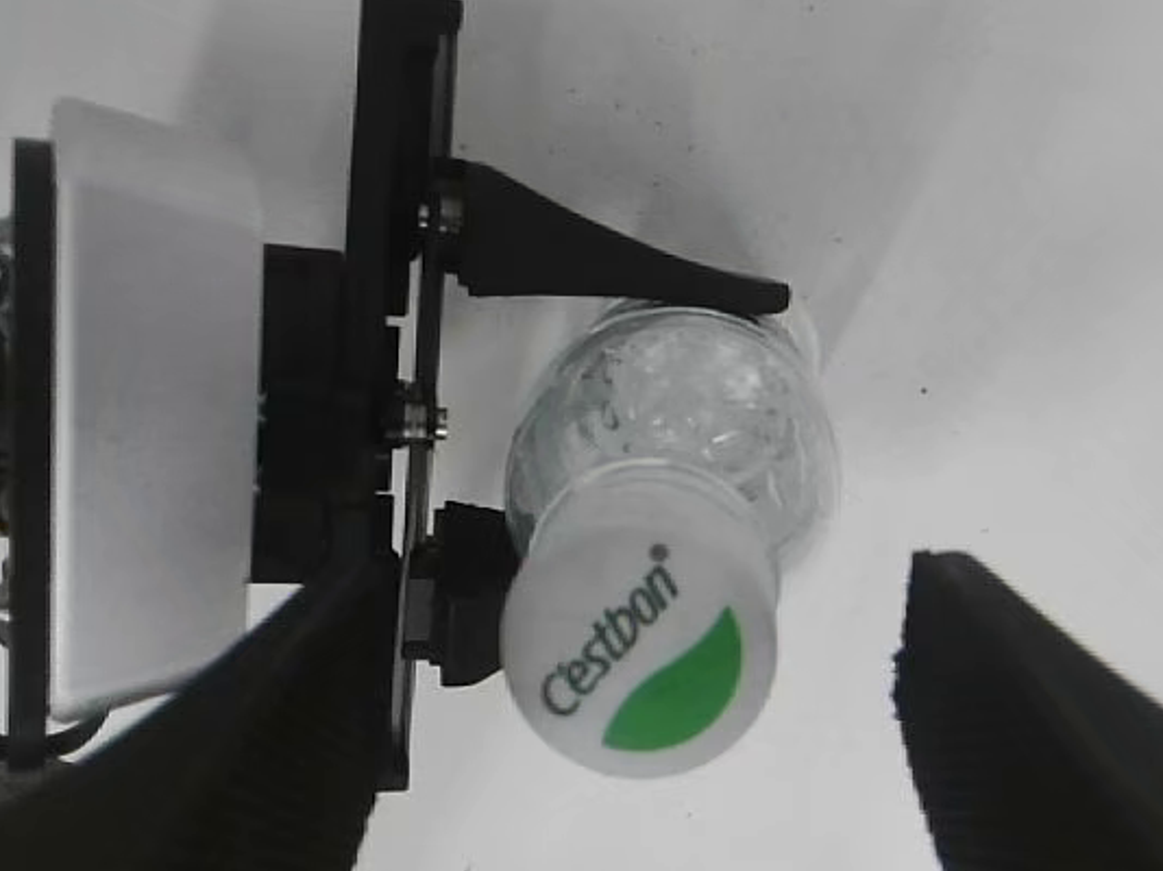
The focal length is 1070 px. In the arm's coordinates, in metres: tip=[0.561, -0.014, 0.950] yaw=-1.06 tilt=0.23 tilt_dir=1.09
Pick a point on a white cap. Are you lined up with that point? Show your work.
White cap: pixel (645, 589)
Spot straight below the gripper: (648, 637)
Error right in the picture ≈ -0.001 m
Error up in the picture ≈ 0.007 m
Picture right, in the arm's axes = (cos(yaw), sin(yaw)) = (cos(-1.06), sin(-1.06)) = (0.489, -0.872)
Picture up, in the arm's axes = (-sin(yaw), cos(yaw)) = (0.872, 0.489)
Move = error right × picture right + error up × picture up = -0.001 × (0.489, -0.872) + 0.007 × (0.872, 0.489) = (0.006, 0.004) m
New position = tip + move = (0.561, -0.014) + (0.006, 0.004) = (0.567, -0.010) m
Distance to move = √(0.006² + 0.004²) = 0.007 m
Lined up (within 0.02 m)? 0.007 < 0.02, so yes
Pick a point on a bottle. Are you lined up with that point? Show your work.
Bottle: pixel (626, 519)
Spot straight below the gripper: (648, 637)
Error right in the picture ≈ -0.003 m
Error up in the picture ≈ 0.013 m
Picture right, in the arm's axes = (cos(yaw), sin(yaw)) = (cos(-1.06), sin(-1.06)) = (0.489, -0.872)
Picture up, in the arm's axes = (-sin(yaw), cos(yaw)) = (0.872, 0.489)
Move = error right × picture right + error up × picture up = -0.003 × (0.489, -0.872) + 0.013 × (0.872, 0.489) = (0.010, 0.009) m
New position = tip + move = (0.561, -0.014) + (0.010, 0.009) = (0.571, -0.005) m
Distance to move = √(0.010² + 0.009²) = 0.013 m
Lined up (within 0.02 m)? 0.013 < 0.02, so yes
